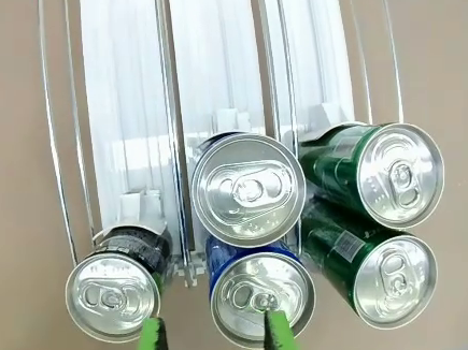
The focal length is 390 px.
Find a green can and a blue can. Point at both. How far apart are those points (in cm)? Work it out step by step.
Green can: pixel (381, 171), depth ≈ 16.4 cm
Blue can: pixel (254, 280), depth ≈ 17.8 cm
Difference across the image ≈ 7.8 cm
Depth difference = 17.8 - 16.4 = 1.4 cm
Straight-line distance = √(difference across the image² + depth difference²) = √(7.8² + 1.4²) = 7.9 cm
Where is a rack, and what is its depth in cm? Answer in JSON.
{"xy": [197, 55], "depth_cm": 28.1}
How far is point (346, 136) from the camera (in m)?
0.195
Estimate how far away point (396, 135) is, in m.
0.162
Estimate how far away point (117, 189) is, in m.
0.307
